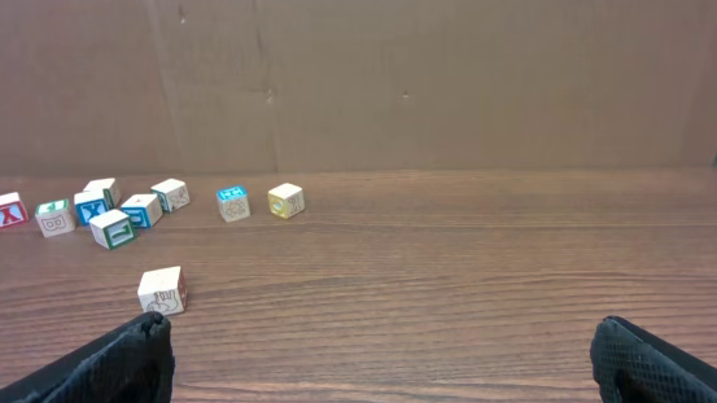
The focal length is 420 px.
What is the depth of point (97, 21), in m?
0.554
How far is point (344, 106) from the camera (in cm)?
59.8
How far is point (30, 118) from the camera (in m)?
0.619
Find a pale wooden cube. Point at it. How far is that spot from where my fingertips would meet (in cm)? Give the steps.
Where the fingertips would meet: pixel (390, 336), depth ≈ 9.5 cm
Pale wooden cube: pixel (287, 204), depth ≈ 50.4 cm
Forward = object depth - fingertip depth = 50.4 - 9.5 = 40.9 cm
Right of the fingertips ≈ -12.5 cm
Down from the fingertips ≈ -0.9 cm
Straight-line distance = √(forward² + right² + down²) = √(40.9² + (-12.5)² + (-0.9)²) = 42.8 cm
